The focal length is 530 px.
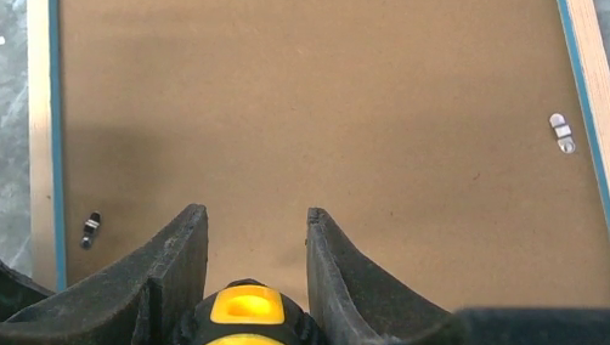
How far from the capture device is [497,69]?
305mm

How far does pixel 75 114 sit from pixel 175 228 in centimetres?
23.7

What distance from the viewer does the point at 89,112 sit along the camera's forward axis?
0.32m

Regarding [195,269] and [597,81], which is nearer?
[195,269]

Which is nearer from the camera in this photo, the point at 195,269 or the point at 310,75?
the point at 195,269

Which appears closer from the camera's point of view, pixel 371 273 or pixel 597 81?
pixel 371 273

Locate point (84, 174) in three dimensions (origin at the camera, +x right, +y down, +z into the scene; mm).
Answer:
(-136, 1, 316)

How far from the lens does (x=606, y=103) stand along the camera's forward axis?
0.974ft

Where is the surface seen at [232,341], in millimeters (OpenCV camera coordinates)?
(-12, 27, 85)

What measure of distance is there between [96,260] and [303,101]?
155 millimetres

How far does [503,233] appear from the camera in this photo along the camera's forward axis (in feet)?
0.97

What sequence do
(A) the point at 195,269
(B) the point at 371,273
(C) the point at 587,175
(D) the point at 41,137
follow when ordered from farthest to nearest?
1. (D) the point at 41,137
2. (C) the point at 587,175
3. (A) the point at 195,269
4. (B) the point at 371,273

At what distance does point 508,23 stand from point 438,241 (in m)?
0.13

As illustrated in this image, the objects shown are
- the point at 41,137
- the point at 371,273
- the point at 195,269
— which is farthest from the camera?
the point at 41,137

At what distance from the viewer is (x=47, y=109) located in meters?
0.33

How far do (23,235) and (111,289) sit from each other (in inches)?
11.05

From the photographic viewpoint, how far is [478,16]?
12.18 inches

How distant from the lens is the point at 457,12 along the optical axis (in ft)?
1.02

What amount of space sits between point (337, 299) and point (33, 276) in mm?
288

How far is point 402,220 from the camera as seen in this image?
298 mm

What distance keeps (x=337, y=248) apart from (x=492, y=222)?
0.692 ft

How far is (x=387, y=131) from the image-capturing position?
11.99 inches

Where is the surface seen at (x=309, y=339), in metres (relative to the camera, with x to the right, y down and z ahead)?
(0.001, 0.028, 0.091)
